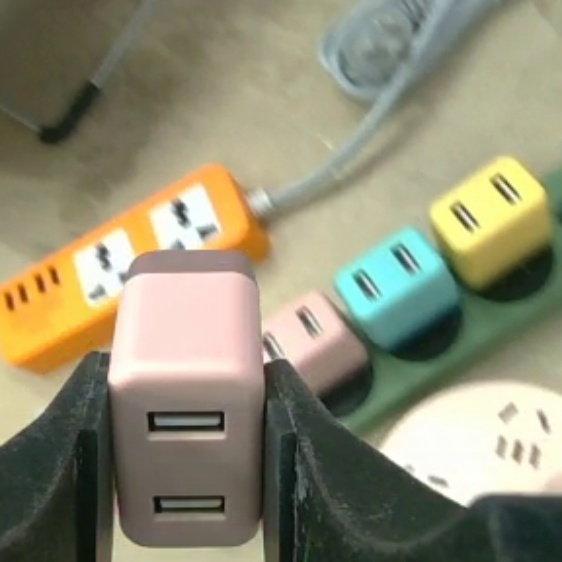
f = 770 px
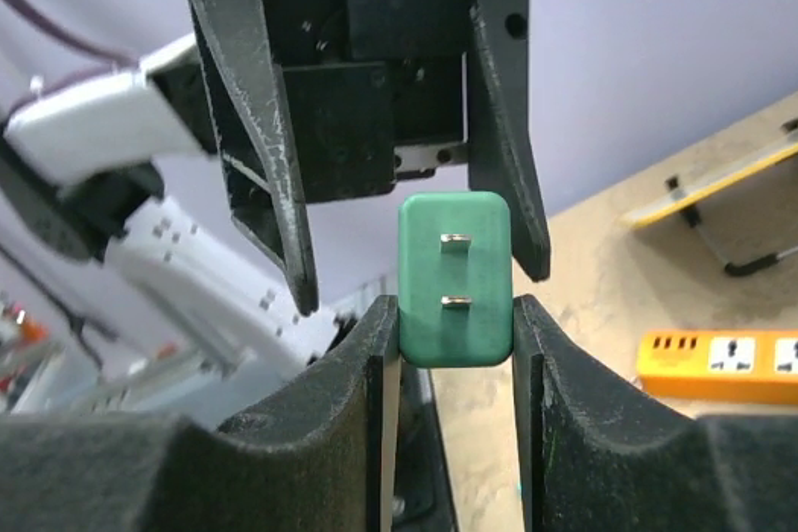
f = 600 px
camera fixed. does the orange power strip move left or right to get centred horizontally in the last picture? left
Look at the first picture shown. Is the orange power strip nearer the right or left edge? left
